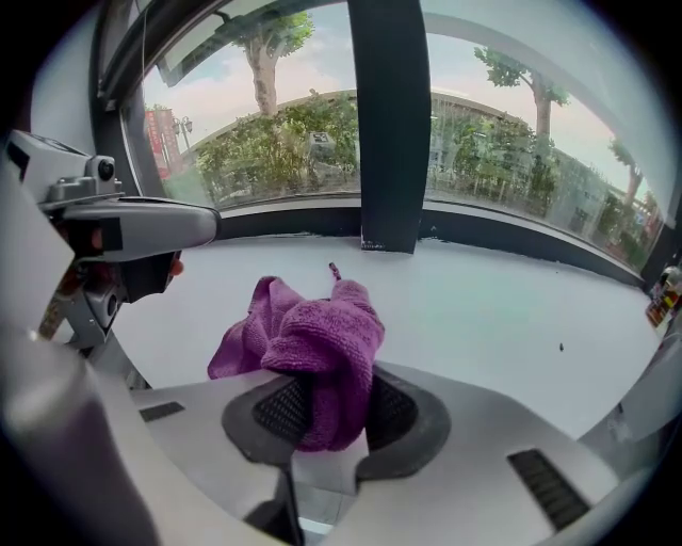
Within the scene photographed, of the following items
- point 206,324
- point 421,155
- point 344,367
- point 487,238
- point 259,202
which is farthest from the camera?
point 259,202

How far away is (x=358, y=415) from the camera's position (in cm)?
7.5

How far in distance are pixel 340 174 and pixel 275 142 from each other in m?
0.138

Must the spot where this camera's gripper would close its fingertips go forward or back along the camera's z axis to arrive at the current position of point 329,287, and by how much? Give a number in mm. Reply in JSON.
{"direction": "forward", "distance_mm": 80}

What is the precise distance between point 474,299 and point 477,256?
0.320ft

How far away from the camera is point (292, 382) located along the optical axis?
7.2 cm

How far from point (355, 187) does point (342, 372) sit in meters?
0.281

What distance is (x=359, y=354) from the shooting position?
0.075 meters

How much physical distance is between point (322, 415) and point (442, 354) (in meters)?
0.106

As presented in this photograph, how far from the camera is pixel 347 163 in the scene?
0.789ft

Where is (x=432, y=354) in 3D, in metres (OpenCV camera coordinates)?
(0.076, 0.065, 0.118)

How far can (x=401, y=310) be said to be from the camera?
0.155 metres

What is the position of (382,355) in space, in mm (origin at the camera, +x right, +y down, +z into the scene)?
(33, 64, 124)

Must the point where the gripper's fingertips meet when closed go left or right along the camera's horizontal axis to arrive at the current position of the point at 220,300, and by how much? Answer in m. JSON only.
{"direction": "left", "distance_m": 0.155}

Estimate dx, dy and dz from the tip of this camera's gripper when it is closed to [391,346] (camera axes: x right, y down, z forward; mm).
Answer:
(50, 5, 23)

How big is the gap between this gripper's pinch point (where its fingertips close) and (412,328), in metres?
0.080

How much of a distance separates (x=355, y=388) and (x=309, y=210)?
0.755 feet

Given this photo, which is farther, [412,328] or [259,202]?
[259,202]

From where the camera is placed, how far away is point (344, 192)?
0.895 ft

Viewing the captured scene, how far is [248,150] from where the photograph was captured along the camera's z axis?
24.5 cm

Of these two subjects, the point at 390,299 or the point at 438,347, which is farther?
the point at 390,299

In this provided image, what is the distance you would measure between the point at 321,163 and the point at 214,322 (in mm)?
292

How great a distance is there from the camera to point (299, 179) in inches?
10.73

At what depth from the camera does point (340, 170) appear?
25.0cm

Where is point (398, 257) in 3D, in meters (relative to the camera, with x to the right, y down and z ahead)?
(0.078, -0.028, 0.217)

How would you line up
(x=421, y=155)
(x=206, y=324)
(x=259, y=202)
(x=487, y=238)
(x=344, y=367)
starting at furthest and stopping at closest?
(x=259, y=202), (x=487, y=238), (x=206, y=324), (x=421, y=155), (x=344, y=367)

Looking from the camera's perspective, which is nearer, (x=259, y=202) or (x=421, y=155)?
(x=421, y=155)
